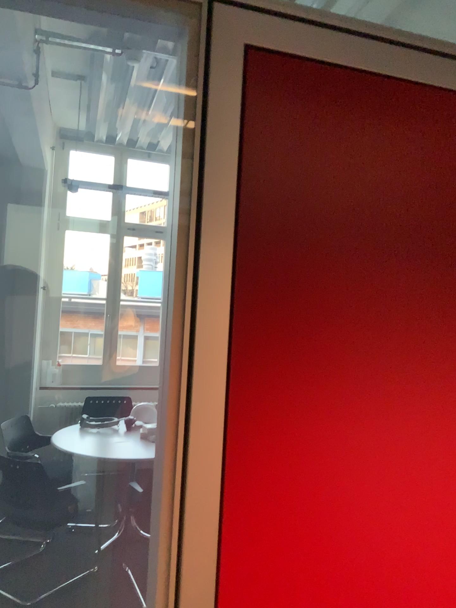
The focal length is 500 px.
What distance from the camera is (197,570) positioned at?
0.68m

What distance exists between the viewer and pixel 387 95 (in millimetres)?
792

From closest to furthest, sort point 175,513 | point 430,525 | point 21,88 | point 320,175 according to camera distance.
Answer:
point 175,513 → point 320,175 → point 430,525 → point 21,88

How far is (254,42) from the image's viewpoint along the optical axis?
73 centimetres

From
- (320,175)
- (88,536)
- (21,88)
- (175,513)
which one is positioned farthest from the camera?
(88,536)

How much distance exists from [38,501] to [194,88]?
3.08m

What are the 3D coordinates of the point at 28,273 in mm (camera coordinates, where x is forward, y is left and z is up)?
(4891, 1926, 235)

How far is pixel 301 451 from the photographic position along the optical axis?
0.74 m

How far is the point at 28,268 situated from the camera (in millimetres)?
4887

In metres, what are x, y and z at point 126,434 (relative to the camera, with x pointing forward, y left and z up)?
(3.91, 0.78, -1.06)

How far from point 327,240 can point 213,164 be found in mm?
204

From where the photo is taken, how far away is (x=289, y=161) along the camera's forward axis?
2.43 ft

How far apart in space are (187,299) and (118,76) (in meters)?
3.58

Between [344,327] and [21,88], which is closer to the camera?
[344,327]

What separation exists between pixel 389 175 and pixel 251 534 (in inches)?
22.7

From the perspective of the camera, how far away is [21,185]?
15.4 ft

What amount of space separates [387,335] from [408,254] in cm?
13

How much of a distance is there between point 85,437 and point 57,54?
2.71 m

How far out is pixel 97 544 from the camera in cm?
358

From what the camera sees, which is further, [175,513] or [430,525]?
[430,525]

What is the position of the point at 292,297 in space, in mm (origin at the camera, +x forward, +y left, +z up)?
(738, -95, 1)

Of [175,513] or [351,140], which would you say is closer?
[175,513]

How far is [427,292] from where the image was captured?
811mm
